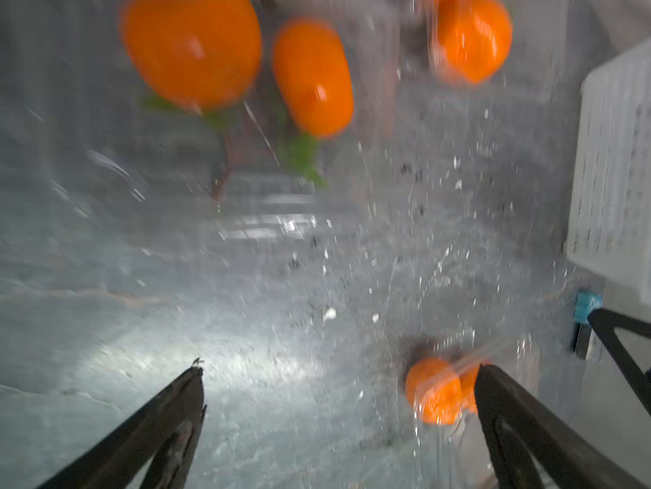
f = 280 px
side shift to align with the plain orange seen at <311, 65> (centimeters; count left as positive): 2
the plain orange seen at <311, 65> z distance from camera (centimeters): 16
